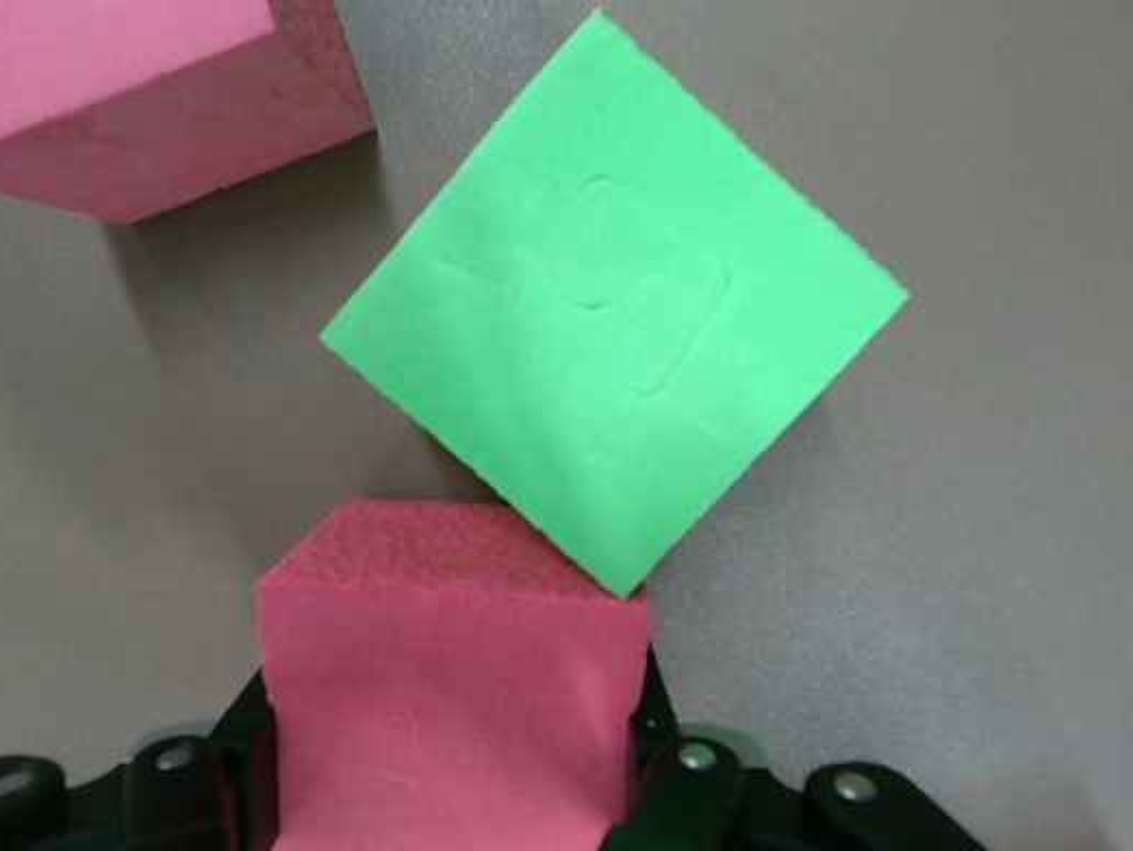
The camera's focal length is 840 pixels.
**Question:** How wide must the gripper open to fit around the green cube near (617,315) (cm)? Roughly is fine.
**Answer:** Somewhere near 6 centimetres.

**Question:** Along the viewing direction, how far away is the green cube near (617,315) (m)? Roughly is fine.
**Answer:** Somewhere near 0.12 metres.

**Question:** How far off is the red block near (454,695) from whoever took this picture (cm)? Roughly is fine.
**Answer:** That's 13 centimetres.

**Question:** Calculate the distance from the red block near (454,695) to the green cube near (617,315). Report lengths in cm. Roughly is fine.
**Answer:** Best guess: 6 centimetres.

